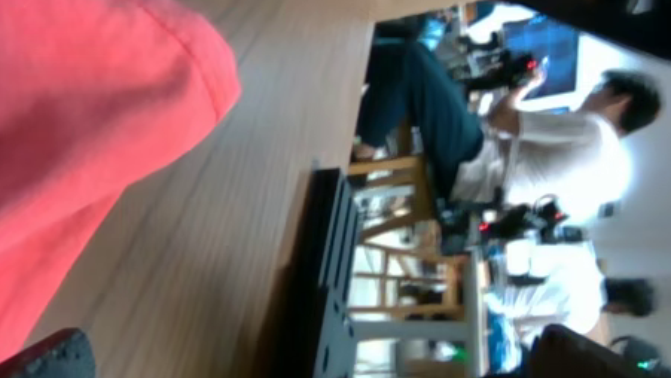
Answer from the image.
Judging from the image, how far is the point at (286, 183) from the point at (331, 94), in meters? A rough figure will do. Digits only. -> 0.14
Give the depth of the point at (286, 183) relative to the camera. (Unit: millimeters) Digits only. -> 322
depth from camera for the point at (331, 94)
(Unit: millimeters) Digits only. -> 428
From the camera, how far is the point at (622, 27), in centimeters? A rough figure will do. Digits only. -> 14
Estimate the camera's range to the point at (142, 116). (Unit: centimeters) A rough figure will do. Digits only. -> 19
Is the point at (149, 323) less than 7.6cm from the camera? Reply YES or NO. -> NO.
